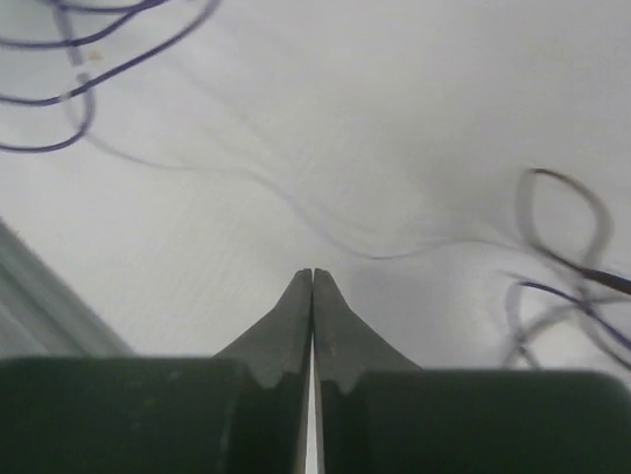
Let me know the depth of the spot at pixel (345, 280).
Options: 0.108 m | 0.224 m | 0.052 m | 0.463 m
0.224 m
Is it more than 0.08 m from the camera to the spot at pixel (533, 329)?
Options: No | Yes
Yes
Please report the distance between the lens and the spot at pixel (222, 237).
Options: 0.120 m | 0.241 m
0.241 m
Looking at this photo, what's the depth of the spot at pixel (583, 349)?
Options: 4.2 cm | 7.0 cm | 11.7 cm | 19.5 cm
19.5 cm
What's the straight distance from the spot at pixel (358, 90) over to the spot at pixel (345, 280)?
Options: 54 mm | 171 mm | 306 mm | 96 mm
96 mm
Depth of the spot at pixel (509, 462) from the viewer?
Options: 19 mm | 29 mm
29 mm
